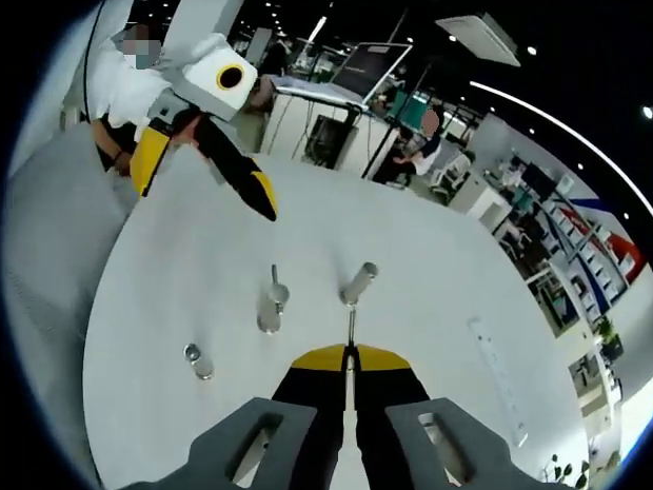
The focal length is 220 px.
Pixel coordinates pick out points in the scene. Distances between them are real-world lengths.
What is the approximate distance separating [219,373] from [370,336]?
0.179 m

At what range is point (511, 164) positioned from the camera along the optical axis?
133.56 inches

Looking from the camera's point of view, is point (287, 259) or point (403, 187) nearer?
point (287, 259)

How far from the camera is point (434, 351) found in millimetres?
268

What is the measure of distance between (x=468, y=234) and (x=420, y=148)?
5.473 ft

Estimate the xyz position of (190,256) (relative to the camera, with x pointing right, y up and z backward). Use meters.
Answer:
(-0.168, -0.014, -0.238)

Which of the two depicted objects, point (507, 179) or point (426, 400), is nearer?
point (426, 400)

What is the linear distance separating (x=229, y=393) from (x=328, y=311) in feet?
0.493

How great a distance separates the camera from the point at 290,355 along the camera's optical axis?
0.205 meters

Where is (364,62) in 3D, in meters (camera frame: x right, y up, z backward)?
(0.116, 0.604, -0.550)

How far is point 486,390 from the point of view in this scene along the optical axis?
235mm

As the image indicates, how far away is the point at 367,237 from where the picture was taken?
1.321ft

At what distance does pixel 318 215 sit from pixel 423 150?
2057mm

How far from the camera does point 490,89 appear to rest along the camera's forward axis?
9.396ft

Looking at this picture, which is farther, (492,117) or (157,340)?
(492,117)

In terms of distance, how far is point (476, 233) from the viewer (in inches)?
28.10

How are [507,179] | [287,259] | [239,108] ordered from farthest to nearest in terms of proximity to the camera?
[507,179] > [287,259] > [239,108]

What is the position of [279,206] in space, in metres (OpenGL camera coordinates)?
(-0.080, 0.066, -0.372)

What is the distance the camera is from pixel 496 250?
2.320ft

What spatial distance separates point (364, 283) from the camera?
255 mm

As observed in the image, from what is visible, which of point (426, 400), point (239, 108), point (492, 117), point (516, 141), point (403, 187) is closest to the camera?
point (426, 400)

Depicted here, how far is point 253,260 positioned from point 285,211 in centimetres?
12.5

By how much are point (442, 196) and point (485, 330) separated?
325.4cm
